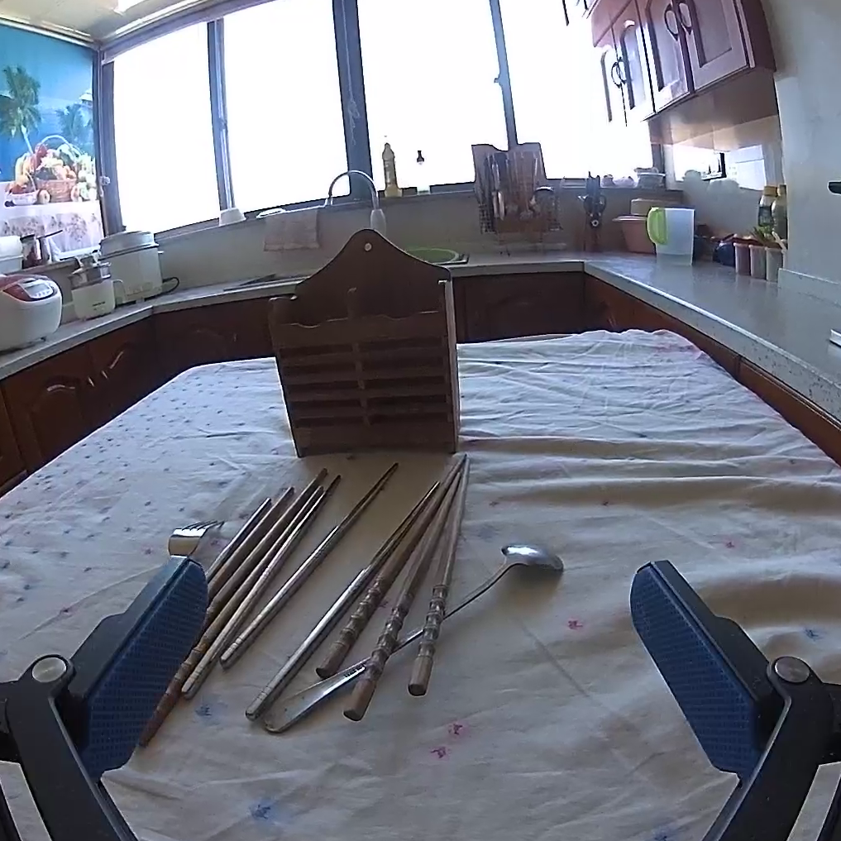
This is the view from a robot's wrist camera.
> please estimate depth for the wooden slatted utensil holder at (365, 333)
39.1 cm
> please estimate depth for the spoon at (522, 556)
26.8 cm
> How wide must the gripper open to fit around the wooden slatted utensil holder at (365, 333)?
14.8 cm
